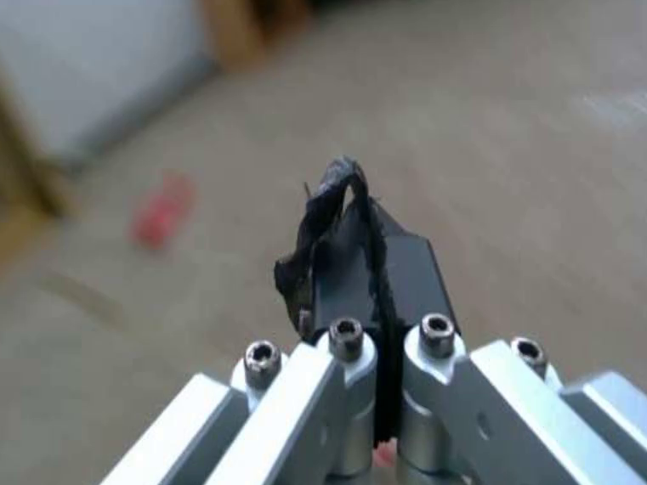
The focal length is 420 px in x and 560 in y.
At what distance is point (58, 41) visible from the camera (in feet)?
5.81

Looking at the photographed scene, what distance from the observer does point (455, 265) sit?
0.53m

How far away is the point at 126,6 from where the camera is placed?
1.98m

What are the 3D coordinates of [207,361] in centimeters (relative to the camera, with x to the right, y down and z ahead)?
(-16.2, 12.5, 58.5)

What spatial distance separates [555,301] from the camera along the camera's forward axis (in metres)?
0.44

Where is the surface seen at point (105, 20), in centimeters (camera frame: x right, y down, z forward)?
(-101.2, -77.5, 191.5)

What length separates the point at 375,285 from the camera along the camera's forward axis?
10.9 cm

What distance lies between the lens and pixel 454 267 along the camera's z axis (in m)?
0.53

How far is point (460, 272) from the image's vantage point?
51.9 cm

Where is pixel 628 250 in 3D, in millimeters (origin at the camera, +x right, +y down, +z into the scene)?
(337, 6, 454)

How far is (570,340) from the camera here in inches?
16.05

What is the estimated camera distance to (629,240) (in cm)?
46.1
